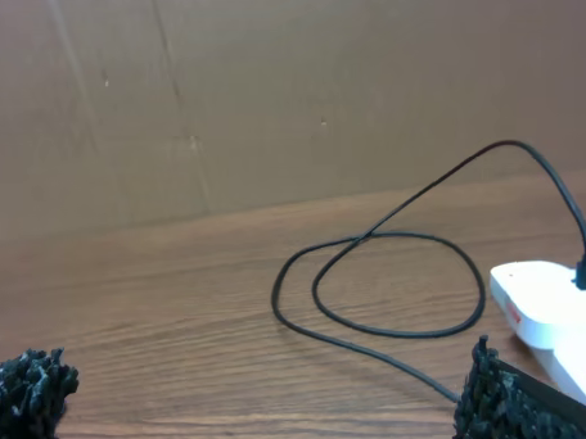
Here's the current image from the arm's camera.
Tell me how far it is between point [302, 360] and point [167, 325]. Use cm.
~15.1 cm
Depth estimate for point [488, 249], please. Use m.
~0.452 m
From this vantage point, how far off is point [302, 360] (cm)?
~34.6 cm
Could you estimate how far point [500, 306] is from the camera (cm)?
~34.9 cm
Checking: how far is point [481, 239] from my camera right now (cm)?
~47.3 cm
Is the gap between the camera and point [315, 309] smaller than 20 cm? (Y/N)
N
